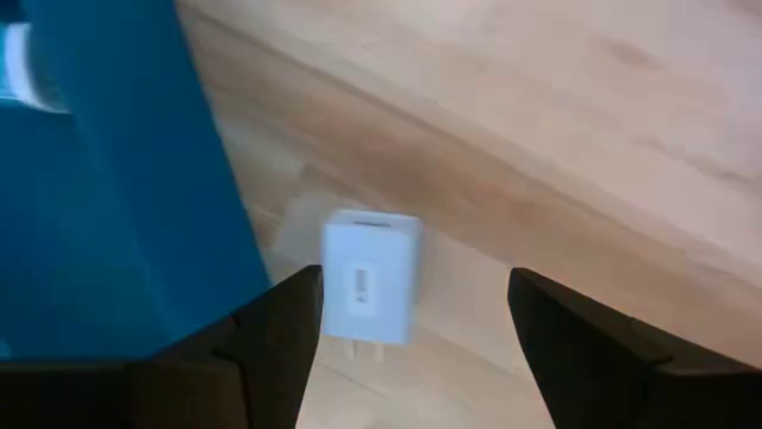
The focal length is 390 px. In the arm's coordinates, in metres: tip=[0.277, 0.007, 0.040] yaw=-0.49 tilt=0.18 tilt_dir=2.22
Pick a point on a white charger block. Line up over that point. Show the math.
White charger block: at (372, 240)
Spot straight below the gripper: (425, 234)
Offset right in the picture ~ -0.018 m
Offset up in the picture ~ 0.002 m
Picture right, in the arm's axes = (cos(yaw), sin(yaw)) = (cos(-0.49), sin(-0.49)) = (0.882, -0.471)
Picture up, in the arm's axes = (-sin(yaw), cos(yaw)) = (0.471, 0.882)
Move = offset right * picture right + offset up * picture up = -0.018 * (0.882, -0.471) + 0.002 * (0.471, 0.882) = (-0.015, 0.010) m
Goal = tip + move = (0.277, 0.007) + (-0.015, 0.010) = (0.262, 0.017) m
Length of the move = sqrt((-0.015)**2 + 0.010**2) = 0.018 m
Lined up already (within 0.02 m)? 0.018 < 0.02, so yes
